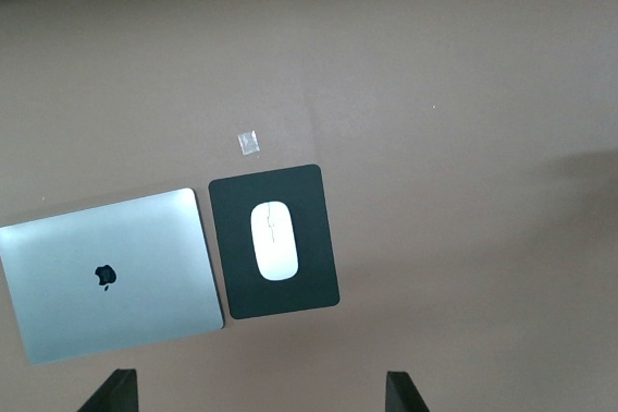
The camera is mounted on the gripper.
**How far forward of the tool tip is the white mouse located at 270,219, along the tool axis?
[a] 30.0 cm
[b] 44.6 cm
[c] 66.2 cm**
[b] 44.6 cm

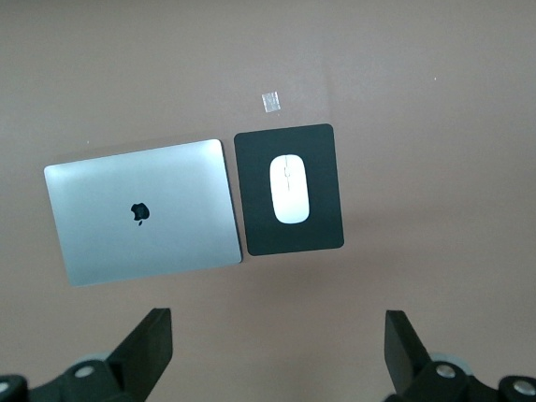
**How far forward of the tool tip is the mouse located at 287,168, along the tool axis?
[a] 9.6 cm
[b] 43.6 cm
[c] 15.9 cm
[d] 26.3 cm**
[b] 43.6 cm

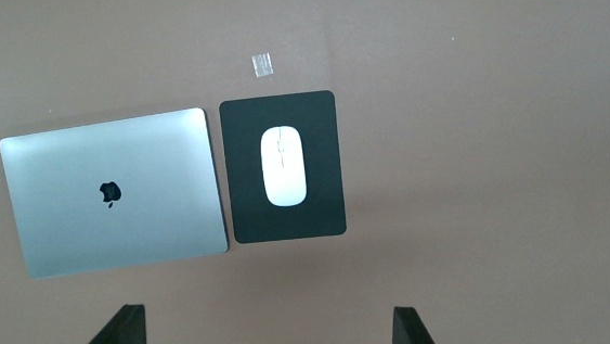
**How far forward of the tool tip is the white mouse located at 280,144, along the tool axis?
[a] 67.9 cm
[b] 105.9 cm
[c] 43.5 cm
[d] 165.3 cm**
[c] 43.5 cm

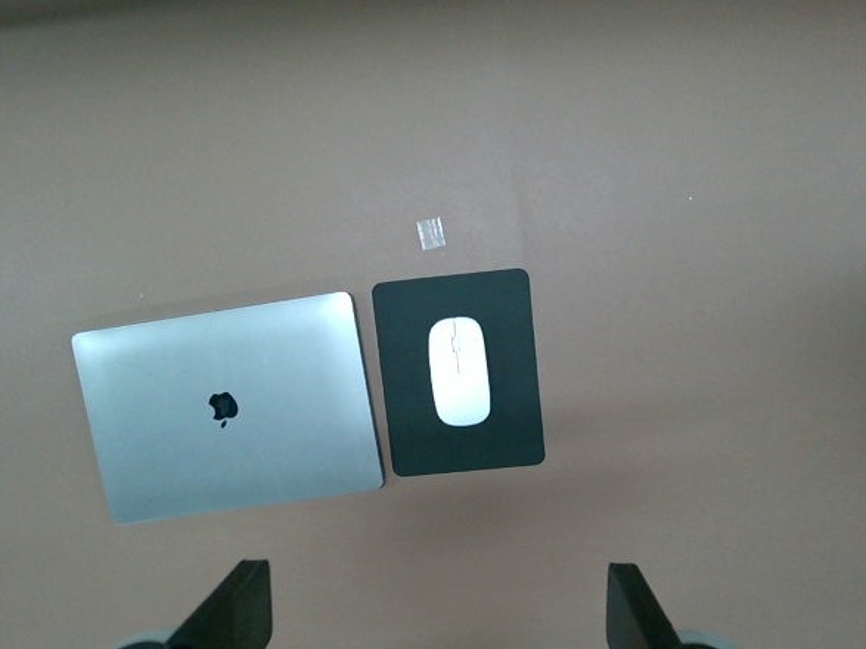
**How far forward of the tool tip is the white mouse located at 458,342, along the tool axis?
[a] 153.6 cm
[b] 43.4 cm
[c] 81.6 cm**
[b] 43.4 cm

